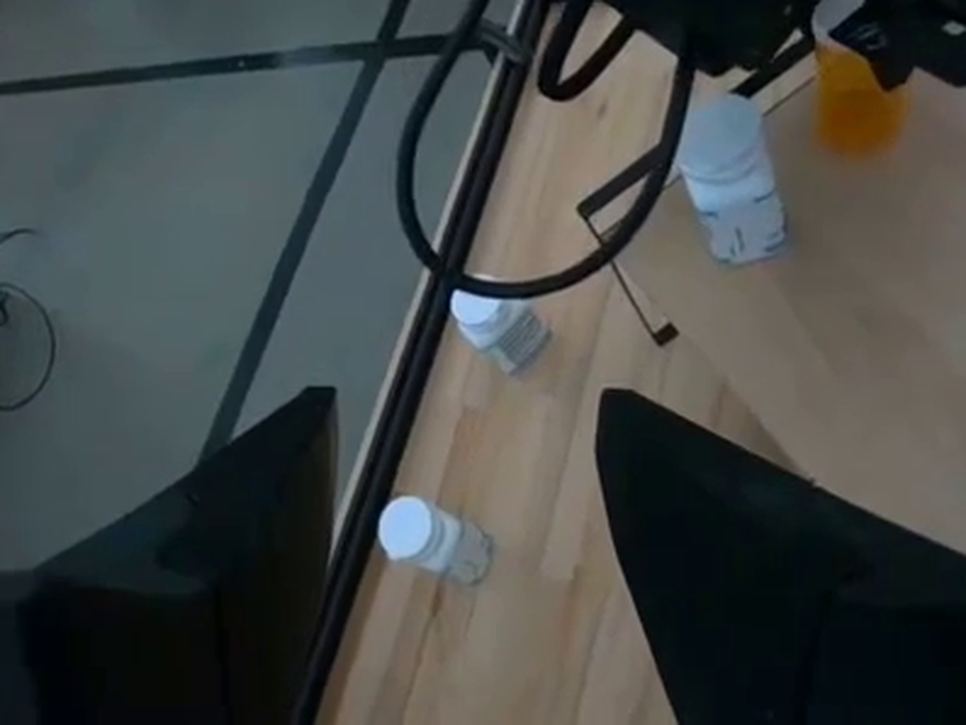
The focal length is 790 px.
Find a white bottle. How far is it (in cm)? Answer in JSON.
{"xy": [429, 538], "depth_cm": 49.1}
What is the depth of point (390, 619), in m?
0.565
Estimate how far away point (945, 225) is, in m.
0.362
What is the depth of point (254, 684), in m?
0.065
